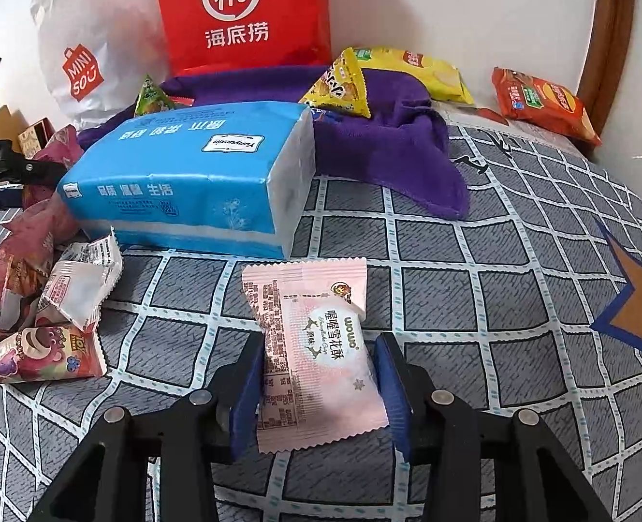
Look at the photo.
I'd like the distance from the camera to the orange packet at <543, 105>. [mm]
Depth: 297 mm.

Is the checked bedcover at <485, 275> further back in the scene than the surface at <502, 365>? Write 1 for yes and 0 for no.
1

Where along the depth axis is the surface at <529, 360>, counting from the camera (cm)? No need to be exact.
11 cm.

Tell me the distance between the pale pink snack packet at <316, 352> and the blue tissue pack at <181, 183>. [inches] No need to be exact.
My estimate is 4 in.

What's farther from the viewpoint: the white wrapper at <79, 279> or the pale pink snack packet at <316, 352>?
That would be the white wrapper.

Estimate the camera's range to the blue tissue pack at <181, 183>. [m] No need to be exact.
The depth is 0.12 m.

